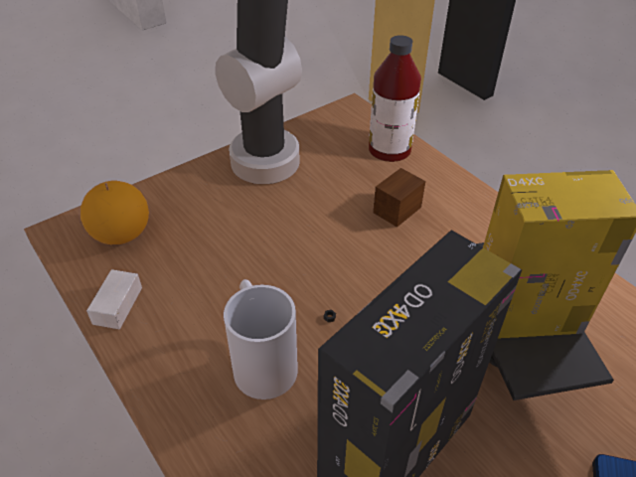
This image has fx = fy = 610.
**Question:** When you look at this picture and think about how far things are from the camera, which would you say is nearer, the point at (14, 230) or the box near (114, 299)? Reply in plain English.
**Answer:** The box near (114, 299).

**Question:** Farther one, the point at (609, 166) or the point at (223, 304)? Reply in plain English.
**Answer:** The point at (609, 166), by depth.

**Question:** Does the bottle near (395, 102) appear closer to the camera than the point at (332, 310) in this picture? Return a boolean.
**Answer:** false

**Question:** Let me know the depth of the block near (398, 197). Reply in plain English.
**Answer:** Looks like 784 mm.

